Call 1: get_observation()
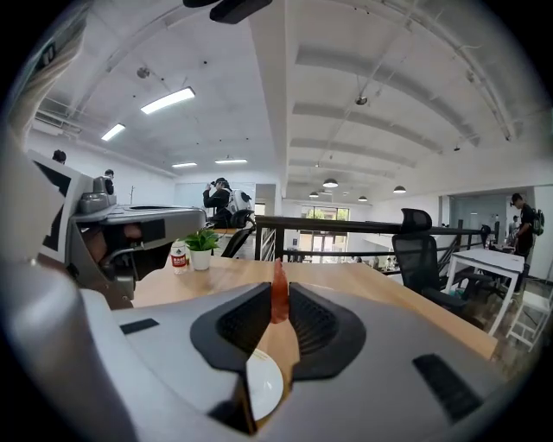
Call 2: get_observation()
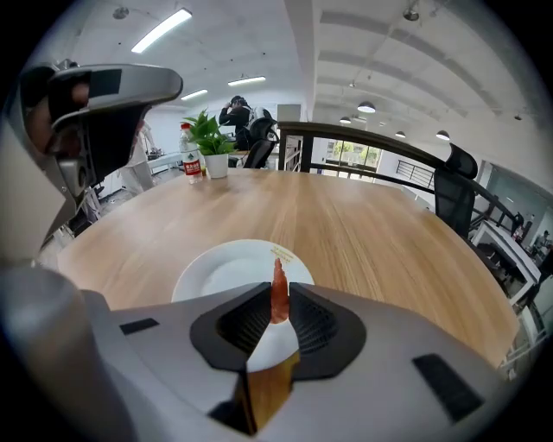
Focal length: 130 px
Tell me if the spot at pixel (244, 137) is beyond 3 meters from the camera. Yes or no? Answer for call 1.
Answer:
yes
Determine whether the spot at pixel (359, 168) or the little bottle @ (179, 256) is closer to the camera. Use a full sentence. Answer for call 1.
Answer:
The spot at pixel (359, 168) and the little bottle @ (179, 256) differ in depth, and the closer of them is the little bottle @ (179, 256).
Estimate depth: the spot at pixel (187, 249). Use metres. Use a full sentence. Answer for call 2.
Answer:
The distance between the lens and the spot at pixel (187, 249) is 0.18 meters.
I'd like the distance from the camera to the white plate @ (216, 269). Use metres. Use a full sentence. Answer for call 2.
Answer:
The white plate @ (216, 269) sits 0.15 meters from the camera.
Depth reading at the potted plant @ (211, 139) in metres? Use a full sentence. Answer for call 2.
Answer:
The distance from the camera to the potted plant @ (211, 139) comes out to 0.41 meters.
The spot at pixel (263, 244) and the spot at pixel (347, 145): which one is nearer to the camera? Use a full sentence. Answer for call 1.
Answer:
Checking the spot at pixel (263, 244) against the spot at pixel (347, 145), the one with less depth is the spot at pixel (263, 244).
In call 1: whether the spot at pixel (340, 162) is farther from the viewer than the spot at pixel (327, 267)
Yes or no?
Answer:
yes
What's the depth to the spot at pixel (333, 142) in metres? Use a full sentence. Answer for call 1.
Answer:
By my estimate, the spot at pixel (333, 142) is 3.82 meters from the camera.
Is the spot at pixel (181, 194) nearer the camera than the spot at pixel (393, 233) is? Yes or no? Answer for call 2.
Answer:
no
